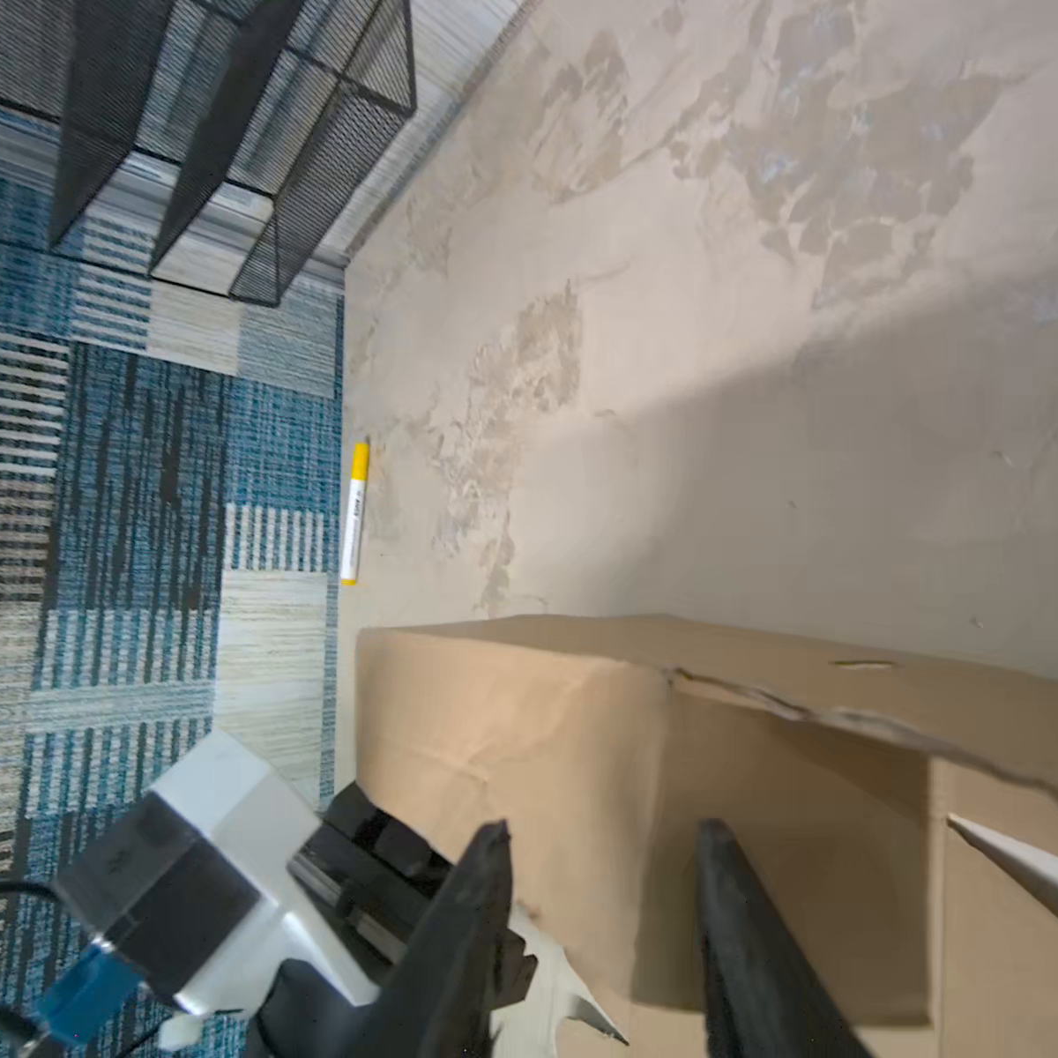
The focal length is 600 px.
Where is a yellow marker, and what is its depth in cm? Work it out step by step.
Location: (359, 460)
Endpoints: (346, 585), (361, 443)
Size in the image = sqrt((361 - 346)^2 + (585 - 443)^2) = 143 px
Actual size: about 13.9 cm
Distance = focal length * actual size / size in the image = 600 * 13.9 / 143 = 58.3 cm
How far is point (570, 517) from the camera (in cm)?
36.8
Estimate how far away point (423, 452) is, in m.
0.528
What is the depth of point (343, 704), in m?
0.637
